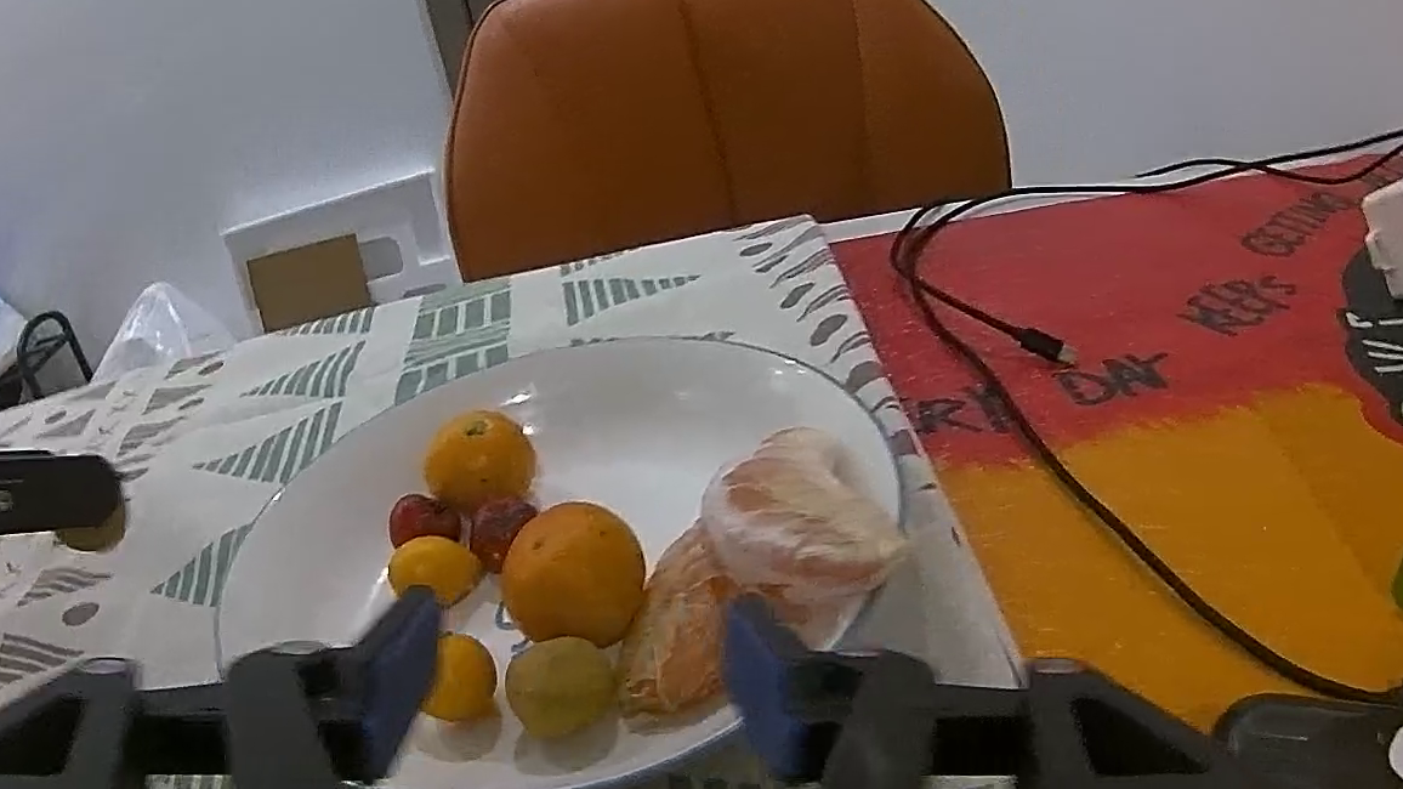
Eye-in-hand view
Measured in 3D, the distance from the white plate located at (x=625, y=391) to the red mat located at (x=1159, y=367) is 21.9 centimeters.
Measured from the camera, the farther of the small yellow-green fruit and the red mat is the red mat.
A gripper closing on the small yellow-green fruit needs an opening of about 2.8 centimeters.
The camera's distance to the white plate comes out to 32.9 centimeters.
